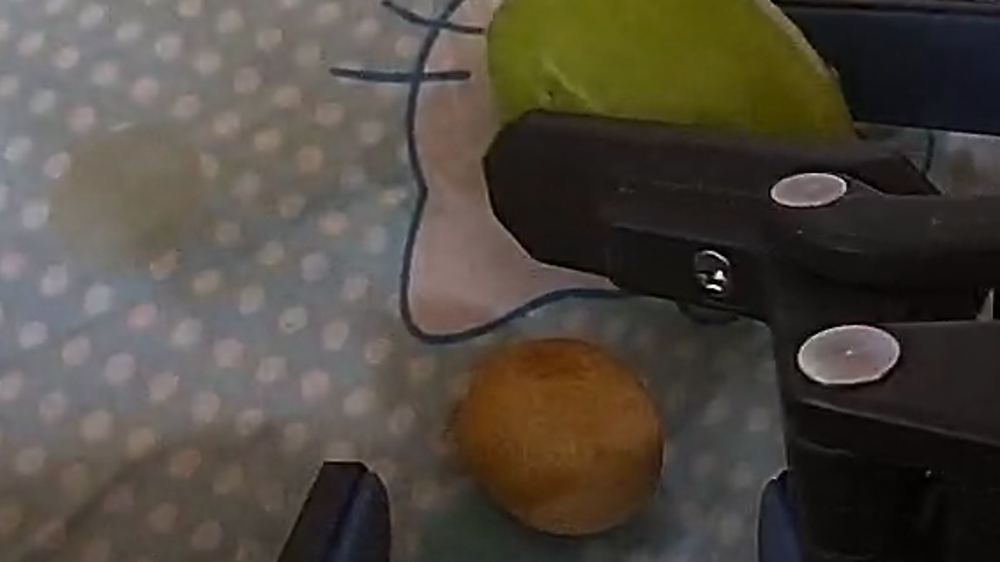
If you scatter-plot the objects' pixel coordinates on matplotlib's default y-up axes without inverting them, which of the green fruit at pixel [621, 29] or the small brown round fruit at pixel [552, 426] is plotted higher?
the small brown round fruit
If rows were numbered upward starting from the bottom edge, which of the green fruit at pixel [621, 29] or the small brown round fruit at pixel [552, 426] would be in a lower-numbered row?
the small brown round fruit
